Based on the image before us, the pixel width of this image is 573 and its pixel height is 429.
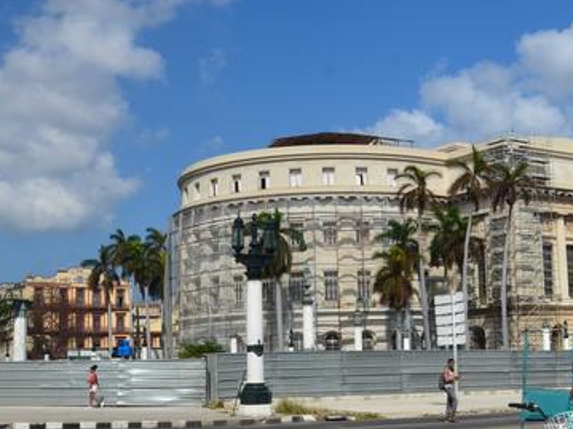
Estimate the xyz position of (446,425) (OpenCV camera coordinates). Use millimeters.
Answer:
(3873, 5129, 24404)

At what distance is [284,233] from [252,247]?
4216cm

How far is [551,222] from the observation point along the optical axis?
68325mm

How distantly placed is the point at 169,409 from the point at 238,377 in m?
2.40

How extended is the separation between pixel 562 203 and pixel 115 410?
45053 millimetres

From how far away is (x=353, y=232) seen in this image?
76763 millimetres

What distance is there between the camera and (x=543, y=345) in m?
48.4

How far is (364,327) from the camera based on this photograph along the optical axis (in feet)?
246

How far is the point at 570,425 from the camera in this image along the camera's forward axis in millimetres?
7775

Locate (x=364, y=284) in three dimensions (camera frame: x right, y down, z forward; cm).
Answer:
(588, 528, 7586)

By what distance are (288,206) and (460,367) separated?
40.9m

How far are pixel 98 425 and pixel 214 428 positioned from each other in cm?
326

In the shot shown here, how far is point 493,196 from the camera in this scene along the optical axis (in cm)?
6192

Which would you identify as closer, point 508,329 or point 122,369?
point 122,369

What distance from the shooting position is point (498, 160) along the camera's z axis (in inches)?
2714

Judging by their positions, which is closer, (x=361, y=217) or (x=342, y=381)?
(x=342, y=381)

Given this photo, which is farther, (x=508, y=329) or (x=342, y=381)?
(x=508, y=329)

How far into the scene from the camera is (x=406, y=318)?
233ft

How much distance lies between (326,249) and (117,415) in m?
47.8

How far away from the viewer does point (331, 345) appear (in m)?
74.5

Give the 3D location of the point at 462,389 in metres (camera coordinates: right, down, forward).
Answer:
(6.56, 6.59, 37.51)
